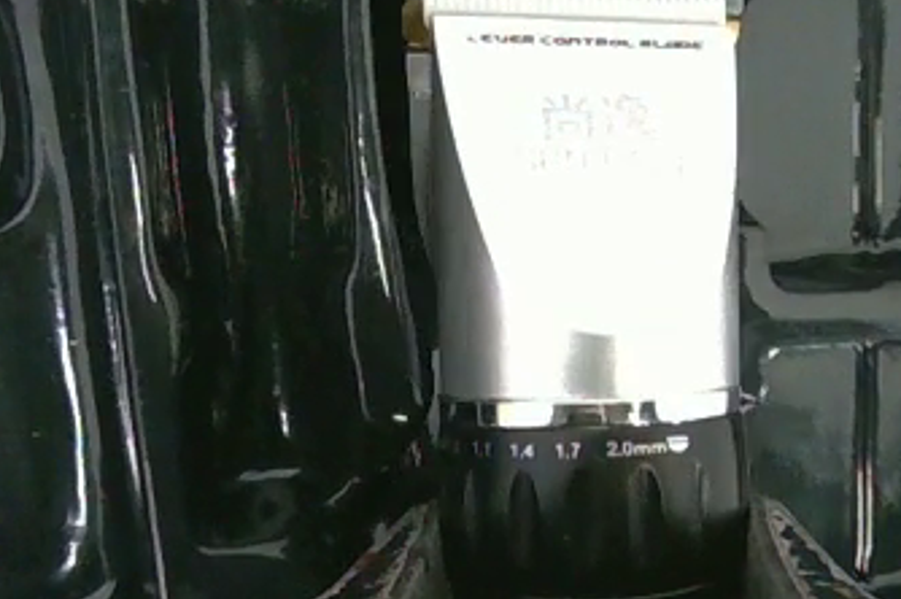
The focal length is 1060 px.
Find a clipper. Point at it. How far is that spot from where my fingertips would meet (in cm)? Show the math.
Where the fingertips would meet: at (599, 530), depth ≈ 14.9 cm
Clipper: at (581, 76), depth ≈ 12.1 cm
Forward = object depth - fingertip depth = 12.1 - 14.9 = -2.8 cm
Right of the fingertips ≈ -0.2 cm
Down from the fingertips ≈ -5.5 cm
Distance = sqrt(forward^2 + right^2 + down^2) = sqrt((-2.8)^2 + (-0.2)^2 + (-5.5)^2) = 6.2 cm
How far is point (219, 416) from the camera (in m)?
0.129
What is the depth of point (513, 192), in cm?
12.0
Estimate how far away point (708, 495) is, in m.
0.128
